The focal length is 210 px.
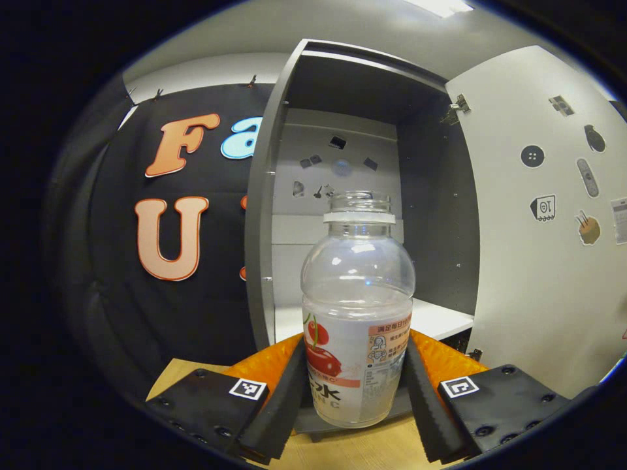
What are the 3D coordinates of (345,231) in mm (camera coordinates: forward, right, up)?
(106, 16, 2)

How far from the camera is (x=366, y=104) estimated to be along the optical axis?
0.471 meters

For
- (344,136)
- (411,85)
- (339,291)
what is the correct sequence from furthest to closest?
(344,136), (411,85), (339,291)

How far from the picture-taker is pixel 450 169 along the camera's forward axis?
34.8cm

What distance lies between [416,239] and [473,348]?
33.3 centimetres

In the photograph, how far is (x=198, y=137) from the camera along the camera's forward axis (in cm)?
62.7

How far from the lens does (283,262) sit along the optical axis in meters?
0.463

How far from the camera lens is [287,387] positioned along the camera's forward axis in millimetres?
74

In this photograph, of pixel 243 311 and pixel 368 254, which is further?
pixel 243 311

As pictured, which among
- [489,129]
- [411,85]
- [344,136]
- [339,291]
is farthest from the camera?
[344,136]

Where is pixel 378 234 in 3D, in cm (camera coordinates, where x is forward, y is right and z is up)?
(10.3, 3.3, 0.0)

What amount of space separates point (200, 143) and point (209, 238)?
0.402m

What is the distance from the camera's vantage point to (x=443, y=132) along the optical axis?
35.4cm

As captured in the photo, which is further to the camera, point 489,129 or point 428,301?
point 428,301

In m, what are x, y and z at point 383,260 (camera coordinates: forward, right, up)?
(0.097, 0.034, -0.014)

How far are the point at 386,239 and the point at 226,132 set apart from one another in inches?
30.24

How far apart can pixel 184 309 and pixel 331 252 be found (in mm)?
730

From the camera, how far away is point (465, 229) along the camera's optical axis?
31.7 cm

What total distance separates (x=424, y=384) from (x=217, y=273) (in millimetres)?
654

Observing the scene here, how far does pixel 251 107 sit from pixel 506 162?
0.822 metres

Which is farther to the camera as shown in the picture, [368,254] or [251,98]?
[251,98]

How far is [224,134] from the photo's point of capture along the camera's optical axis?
632mm

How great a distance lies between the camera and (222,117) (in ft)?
2.047
